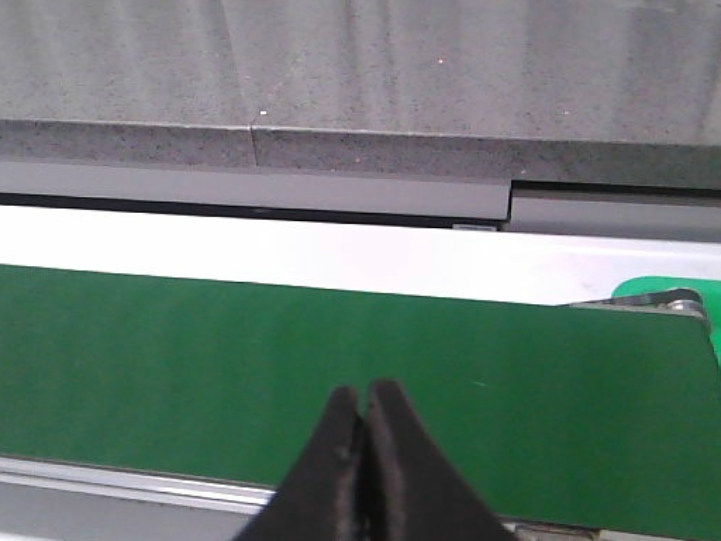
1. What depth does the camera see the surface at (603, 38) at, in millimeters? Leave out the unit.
741
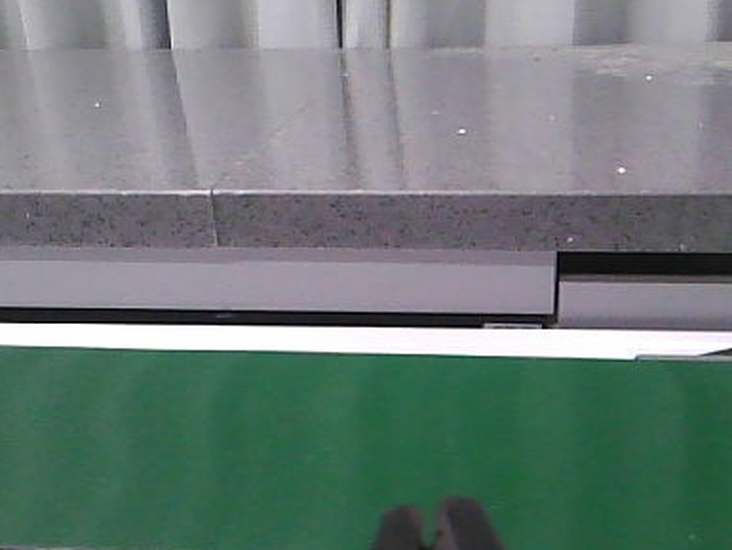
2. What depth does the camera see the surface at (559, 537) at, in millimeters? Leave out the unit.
307
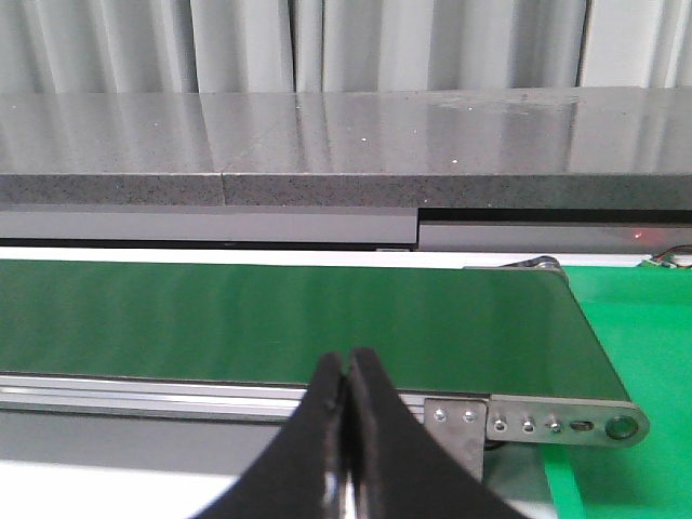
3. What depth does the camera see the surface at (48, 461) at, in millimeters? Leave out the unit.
353
